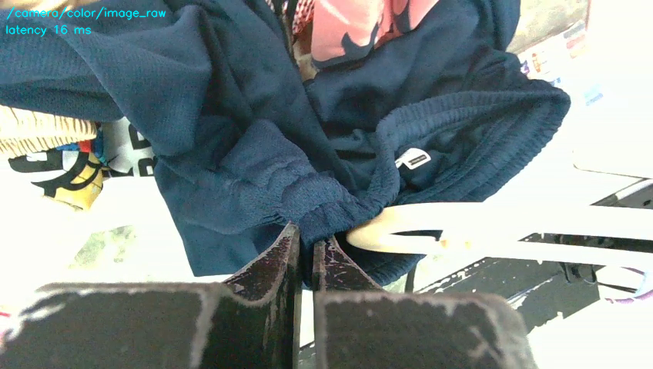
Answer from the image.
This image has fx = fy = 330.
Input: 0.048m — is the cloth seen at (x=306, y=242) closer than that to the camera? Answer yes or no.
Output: No
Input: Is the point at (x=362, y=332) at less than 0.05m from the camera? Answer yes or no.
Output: Yes
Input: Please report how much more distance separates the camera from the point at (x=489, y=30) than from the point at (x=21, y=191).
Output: 0.105m.
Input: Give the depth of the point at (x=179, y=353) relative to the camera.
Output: Depth: 0.030m.
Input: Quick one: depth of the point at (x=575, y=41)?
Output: About 0.388m from the camera.
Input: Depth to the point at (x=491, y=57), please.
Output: Roughly 0.296m.
